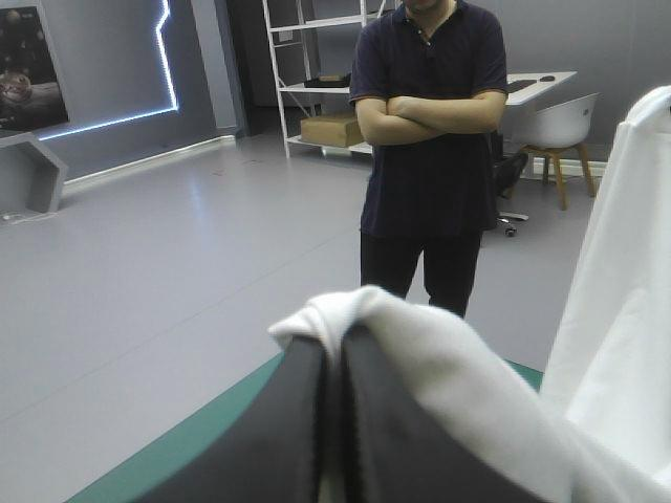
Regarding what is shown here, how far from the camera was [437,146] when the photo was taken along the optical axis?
4.281ft

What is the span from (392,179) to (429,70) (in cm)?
28.7

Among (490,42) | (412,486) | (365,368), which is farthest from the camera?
(490,42)

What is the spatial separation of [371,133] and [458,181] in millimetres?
264

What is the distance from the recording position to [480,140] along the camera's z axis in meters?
1.325

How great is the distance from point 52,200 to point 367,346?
16.496 ft

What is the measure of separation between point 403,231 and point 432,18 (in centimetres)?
53.4

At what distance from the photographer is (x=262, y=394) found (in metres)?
0.086

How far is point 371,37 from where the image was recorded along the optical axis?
127.5cm

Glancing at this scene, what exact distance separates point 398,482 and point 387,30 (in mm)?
1306

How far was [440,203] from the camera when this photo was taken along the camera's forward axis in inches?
53.42

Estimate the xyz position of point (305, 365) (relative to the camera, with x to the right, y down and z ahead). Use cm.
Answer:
(-0.5, 2.6, 9.5)

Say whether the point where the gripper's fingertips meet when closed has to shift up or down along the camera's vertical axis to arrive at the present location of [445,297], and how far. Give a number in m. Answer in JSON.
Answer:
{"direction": "down", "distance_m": 0.185}

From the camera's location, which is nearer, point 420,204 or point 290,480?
point 290,480

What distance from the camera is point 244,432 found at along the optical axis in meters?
0.075

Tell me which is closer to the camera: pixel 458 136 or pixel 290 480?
pixel 290 480

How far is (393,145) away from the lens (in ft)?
4.307

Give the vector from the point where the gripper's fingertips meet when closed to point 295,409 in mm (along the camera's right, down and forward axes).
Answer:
(-7, -3, -39)

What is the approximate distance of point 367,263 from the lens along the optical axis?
60.32 inches

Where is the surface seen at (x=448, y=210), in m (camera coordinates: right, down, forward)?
(0.307, -0.041, 1.362)

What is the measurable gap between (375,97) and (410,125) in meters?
0.109

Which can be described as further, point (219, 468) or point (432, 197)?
point (432, 197)

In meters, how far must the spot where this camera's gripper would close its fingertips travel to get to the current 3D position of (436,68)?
1.218

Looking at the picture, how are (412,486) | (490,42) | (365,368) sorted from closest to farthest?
(412,486)
(365,368)
(490,42)

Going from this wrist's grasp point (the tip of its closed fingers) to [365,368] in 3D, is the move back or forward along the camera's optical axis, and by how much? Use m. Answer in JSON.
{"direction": "back", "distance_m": 0.026}

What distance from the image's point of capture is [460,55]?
1236 millimetres

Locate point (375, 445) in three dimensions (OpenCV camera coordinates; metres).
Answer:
(0.006, 0.030, 0.071)
